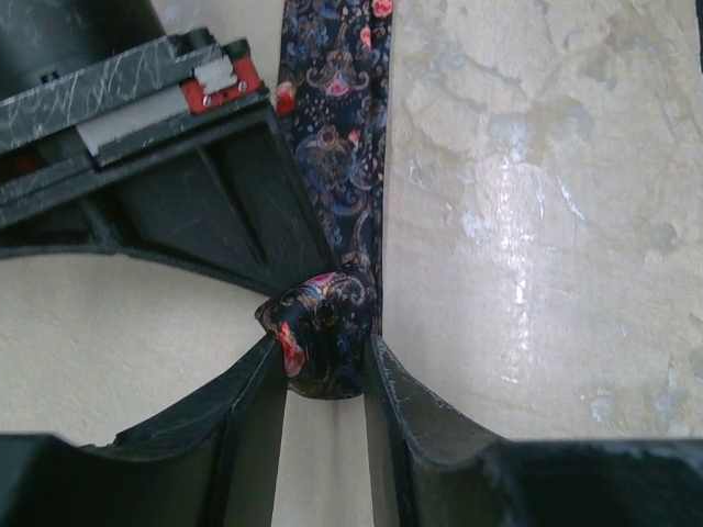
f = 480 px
1. Measure the straight-line distance from the surface at [29, 243] to the surface at [57, 169]. In mm, please. Leave out the unit.
27
2. Compare the depth of the surface at [29, 243] and the surface at [49, 310]; which is closer to the camera?
surface at [29, 243]
3. How much distance separates the camera from the surface at [57, 169] (mm)? Leave out the unit.
125
4. For this image, is the camera closer to the surface at [245, 436] or not, when compared with the surface at [534, 328]?
Yes.
5. Give me the depth of the surface at [479, 91]. In mm, please. Leave out the unit.
214
6. Straight-line distance, the surface at [534, 328] to the surface at [245, 436] (mm)? Leave out the unit.
144
7. If you stretched a string from the surface at [479, 91] straight to the surface at [49, 310], how long would it be (mm)? Leave out the unit.
209
